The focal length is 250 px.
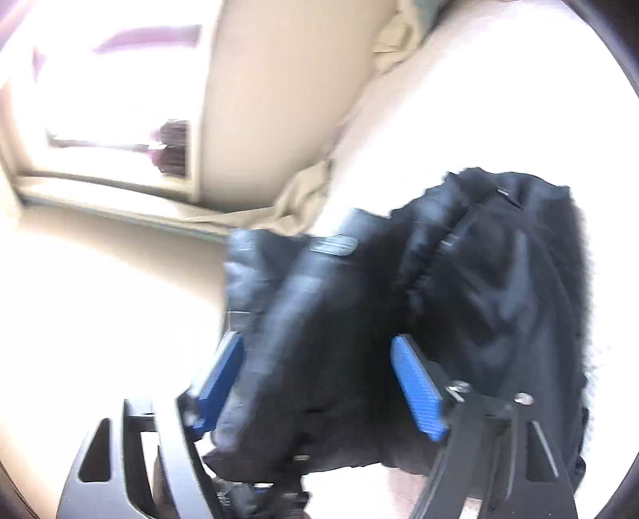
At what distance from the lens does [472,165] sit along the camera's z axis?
0.709 feet

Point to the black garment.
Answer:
[459, 279]

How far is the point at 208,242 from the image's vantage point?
4.207ft

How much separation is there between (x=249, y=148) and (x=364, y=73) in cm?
50.9

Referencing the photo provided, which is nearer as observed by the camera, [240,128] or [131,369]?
[240,128]

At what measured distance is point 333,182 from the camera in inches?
28.69

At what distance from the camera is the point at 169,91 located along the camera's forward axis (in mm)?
633

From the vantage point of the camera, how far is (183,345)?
1045 millimetres

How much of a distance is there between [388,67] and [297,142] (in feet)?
1.47

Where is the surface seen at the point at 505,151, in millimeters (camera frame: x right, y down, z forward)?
(189, -122, 169)

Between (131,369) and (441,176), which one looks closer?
(441,176)

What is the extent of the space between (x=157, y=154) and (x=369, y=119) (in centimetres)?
95.0

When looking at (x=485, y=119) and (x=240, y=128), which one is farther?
(x=240, y=128)

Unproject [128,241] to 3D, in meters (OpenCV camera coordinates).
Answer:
(-1.060, -0.181, 1.094)

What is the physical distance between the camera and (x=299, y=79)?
1.943ft

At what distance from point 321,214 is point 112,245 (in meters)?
1.21

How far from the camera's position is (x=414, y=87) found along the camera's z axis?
0.35 meters

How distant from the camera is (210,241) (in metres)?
1.29
